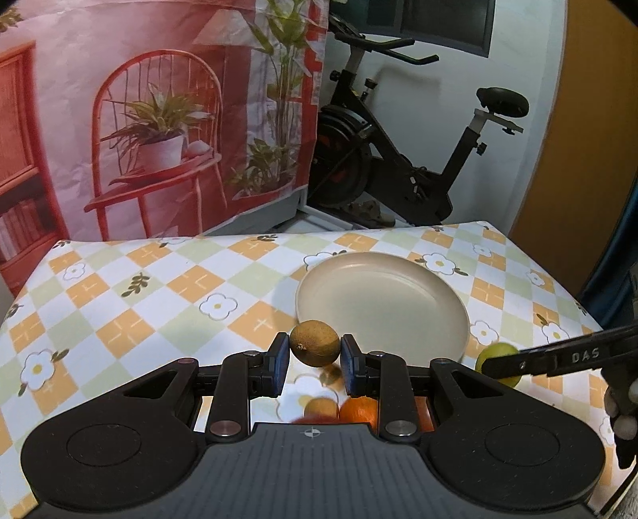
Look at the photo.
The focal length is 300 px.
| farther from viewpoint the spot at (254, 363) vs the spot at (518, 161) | the spot at (518, 161) |
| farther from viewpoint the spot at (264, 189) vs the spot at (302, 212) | the spot at (302, 212) |
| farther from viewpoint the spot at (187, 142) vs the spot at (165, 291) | the spot at (187, 142) |
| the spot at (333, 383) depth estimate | 10.4 inches |
